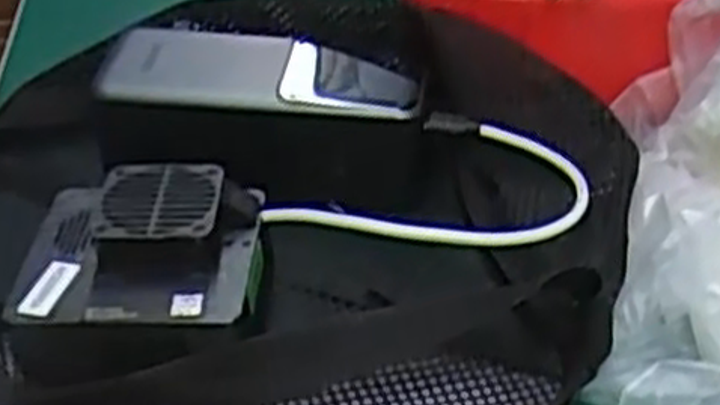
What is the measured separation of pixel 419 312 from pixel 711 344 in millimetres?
99

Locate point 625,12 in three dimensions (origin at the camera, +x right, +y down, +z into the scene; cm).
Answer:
(10.8, -7.7, 45.2)

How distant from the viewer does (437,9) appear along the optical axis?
1.507 feet

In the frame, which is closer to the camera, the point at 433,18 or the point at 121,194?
the point at 121,194

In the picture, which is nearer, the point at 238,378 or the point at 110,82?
the point at 238,378

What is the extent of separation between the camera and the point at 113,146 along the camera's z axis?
465 mm

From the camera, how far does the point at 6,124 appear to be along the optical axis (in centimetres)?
48.0

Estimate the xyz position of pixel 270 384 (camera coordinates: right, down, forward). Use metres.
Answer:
(-0.030, 0.061, 0.375)

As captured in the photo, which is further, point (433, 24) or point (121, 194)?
point (433, 24)

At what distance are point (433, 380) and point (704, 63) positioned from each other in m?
0.164

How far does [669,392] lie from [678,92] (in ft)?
0.463

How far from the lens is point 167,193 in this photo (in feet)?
1.316

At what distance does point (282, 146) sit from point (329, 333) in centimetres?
9.8

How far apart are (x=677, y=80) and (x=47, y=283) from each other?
251 millimetres

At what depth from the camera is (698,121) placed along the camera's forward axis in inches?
16.86

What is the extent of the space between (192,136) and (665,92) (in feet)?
0.625

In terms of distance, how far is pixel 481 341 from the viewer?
37.4 centimetres

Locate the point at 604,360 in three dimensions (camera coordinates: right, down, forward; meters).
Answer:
(0.083, 0.053, 0.373)

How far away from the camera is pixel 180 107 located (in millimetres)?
438

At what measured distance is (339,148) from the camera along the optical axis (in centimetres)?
44.4

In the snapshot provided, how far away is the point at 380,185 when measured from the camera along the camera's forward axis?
461 millimetres
